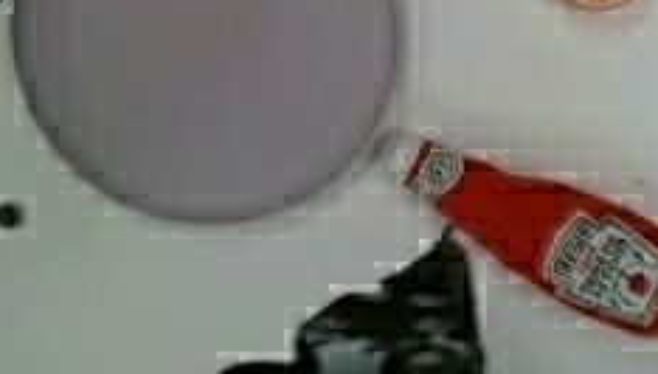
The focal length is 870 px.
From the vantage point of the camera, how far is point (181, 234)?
59.0 cm

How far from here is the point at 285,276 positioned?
587 millimetres

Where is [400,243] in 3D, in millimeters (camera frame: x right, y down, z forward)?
(48, 38, 582)

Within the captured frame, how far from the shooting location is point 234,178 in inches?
22.31

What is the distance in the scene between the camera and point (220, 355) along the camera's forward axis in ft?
1.942

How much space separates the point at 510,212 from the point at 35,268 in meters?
0.311

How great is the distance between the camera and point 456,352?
114mm

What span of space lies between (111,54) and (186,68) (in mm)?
47

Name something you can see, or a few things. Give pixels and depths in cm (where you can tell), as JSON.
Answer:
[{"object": "Ketchup", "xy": [552, 246]}, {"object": "plate", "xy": [203, 26], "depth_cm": 55.9}]

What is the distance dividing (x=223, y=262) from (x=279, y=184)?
0.068m

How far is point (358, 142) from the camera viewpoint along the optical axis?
1.860 feet

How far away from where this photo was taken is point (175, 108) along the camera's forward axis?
56.4cm

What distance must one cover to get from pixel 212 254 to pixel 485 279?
0.596ft

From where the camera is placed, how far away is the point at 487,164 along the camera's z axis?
1.790ft

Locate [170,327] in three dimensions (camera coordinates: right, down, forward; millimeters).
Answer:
(-103, 91, 593)
